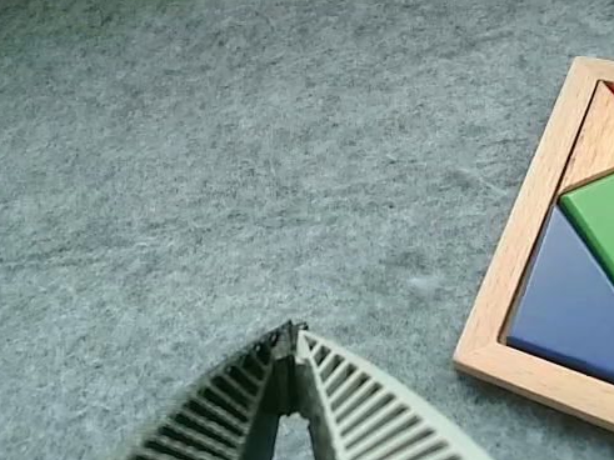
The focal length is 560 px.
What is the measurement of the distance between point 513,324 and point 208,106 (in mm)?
157

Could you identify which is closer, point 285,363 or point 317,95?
point 285,363

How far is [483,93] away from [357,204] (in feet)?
0.21

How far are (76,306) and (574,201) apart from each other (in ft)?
0.58

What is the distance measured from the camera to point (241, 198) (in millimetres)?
219

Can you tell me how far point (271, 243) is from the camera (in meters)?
0.21

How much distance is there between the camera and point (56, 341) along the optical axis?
0.686 ft

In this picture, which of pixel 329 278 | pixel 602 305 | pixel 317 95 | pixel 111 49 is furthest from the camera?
pixel 111 49

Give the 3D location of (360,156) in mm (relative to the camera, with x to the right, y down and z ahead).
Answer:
(20, -28, 214)

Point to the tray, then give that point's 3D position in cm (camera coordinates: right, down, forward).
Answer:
(539, 206), at (7.3, -0.7, 17.6)

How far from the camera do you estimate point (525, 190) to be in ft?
0.59

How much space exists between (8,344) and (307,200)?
12.4 cm

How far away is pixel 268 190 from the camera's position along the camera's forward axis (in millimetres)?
218

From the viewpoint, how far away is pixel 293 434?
0.17 meters

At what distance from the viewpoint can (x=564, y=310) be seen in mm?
158

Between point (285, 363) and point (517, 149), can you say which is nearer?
point (285, 363)

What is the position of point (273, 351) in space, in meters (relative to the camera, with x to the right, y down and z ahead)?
(-0.007, 0.026, 0.121)

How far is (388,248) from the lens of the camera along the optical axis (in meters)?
0.19
